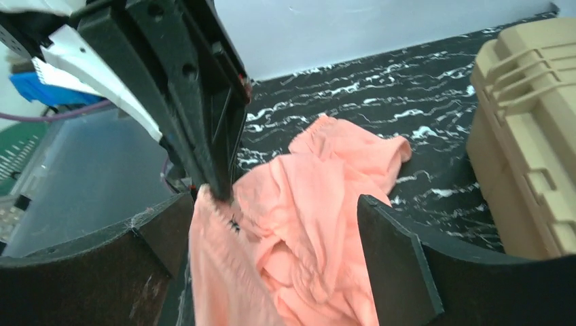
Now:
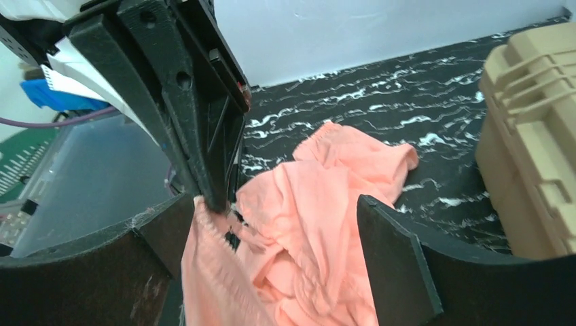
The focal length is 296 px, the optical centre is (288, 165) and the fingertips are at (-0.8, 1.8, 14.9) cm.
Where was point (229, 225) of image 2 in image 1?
[232, 213]
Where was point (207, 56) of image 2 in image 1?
[210, 49]
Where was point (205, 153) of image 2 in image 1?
[210, 143]
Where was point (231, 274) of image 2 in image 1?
[237, 258]
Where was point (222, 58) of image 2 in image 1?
[224, 50]
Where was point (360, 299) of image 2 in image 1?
[356, 287]
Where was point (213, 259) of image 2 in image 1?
[221, 245]
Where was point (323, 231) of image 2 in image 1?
[320, 222]
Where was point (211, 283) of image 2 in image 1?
[219, 267]
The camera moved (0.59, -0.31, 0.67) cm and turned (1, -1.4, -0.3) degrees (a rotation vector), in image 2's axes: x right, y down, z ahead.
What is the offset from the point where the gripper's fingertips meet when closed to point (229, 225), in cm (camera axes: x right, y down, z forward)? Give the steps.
In image 1: (232, 213)
Lens distortion: small, but there's too little parallax to triangulate reliably
Depth ~ 18.8 cm
Right of the camera = (x - centre x) * depth / focal length = (229 - 288) * 18.8 / 296 = -3.7 cm
Down from the camera = (y - centre y) * depth / focal length = (225 - 165) * 18.8 / 296 = 3.8 cm
Offset = (right, down, depth) - fingertips = (-3.7, 3.8, 18.8) - (-0.8, 1.8, 14.9) = (-2.9, 2.0, 3.9) cm
Would closing now pinch that exact spot? no
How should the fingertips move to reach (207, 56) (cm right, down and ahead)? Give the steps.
In image 1: (210, 49)
Lens distortion: small
With the camera's turn undone = (210, 49) rotated by (-1, 1.4, 0.3) degrees = (219, 55)
Parallax in x = 219 - 207 = 12 px
Pixels from centre = 219 - 288 = -69 px
Depth = (focal length * move right - pixels from centre * move ahead) / parallax = (296 * 0.59 - (-69) * 0.67) / 12 = (174.64 - (-46.23)) / 12 = 220.87 / 12 = 18.4 cm
Right of the camera = (x - centre x) * depth / focal length = (207 - 288) * 18.4 / 296 = -5.0 cm
Down from the camera = (y - centre y) * depth / focal length = (56 - 165) * 18.4 / 296 = -6.8 cm
Offset = (right, down, depth) - fingertips = (-5.0, -6.8, 18.4) - (-0.8, 1.8, 14.9) = (-4.2, -8.6, 3.5) cm
Would closing now pinch that exact spot? no
